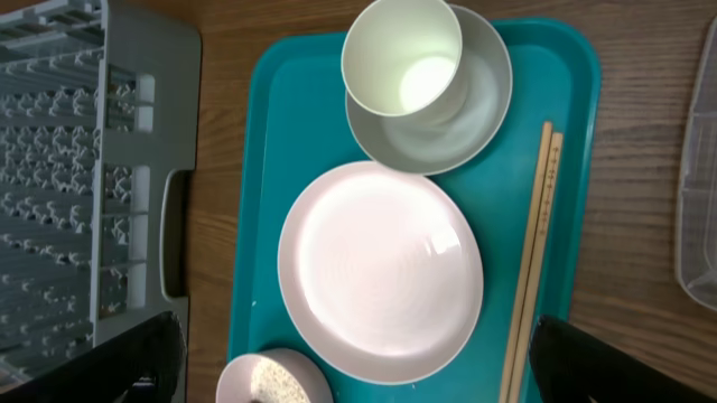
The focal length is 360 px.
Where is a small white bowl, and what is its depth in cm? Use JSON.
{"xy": [275, 386], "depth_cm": 36.3}
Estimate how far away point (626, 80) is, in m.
0.242
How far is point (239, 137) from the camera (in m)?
0.400
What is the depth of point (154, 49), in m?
0.377
